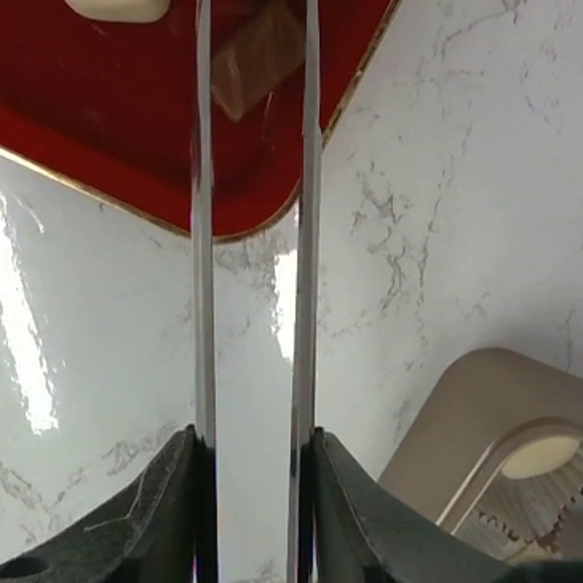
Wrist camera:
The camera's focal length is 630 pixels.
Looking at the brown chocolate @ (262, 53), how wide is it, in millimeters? 18
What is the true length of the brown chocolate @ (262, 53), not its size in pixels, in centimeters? 3.2
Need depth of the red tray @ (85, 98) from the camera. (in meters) 0.201
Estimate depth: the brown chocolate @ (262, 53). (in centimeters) 18.3
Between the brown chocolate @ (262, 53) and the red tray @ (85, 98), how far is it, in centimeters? 6.0
